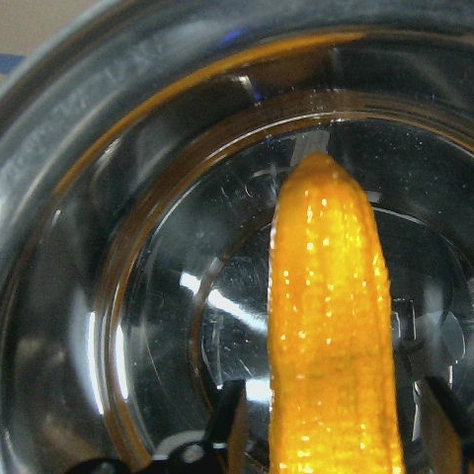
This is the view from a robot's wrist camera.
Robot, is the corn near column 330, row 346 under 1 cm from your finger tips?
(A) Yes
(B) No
(B) No
